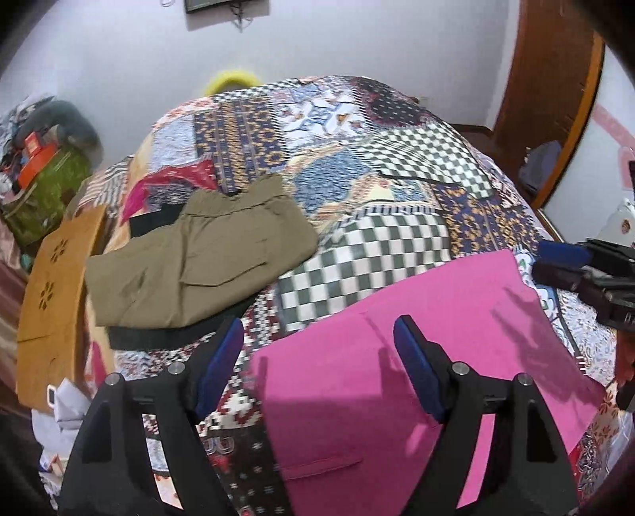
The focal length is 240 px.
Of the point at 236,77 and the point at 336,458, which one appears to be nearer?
the point at 336,458

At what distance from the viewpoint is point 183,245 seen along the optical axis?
0.996 feet

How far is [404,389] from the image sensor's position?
5.23 inches

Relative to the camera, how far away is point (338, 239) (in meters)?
0.239

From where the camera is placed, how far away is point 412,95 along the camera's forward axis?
133.6cm

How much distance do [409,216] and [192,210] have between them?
30.2 cm

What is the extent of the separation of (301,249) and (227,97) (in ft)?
1.746

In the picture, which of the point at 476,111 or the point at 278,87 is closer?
the point at 278,87

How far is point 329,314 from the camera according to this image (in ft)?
0.722

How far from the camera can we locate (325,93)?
0.504 m

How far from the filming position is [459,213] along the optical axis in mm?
301

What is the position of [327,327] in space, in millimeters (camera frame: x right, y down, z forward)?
(7, 56, 189)

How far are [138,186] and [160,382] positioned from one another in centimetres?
48.5

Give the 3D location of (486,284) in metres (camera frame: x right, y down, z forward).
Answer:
(0.177, 0.029, 0.215)

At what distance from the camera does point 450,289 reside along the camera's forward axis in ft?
0.678

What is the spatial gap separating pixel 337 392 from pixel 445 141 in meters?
0.484

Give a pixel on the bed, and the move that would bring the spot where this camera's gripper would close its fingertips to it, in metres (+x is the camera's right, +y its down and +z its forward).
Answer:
(397,159), offset (0.114, -0.176, 0.194)

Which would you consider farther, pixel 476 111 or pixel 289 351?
pixel 476 111
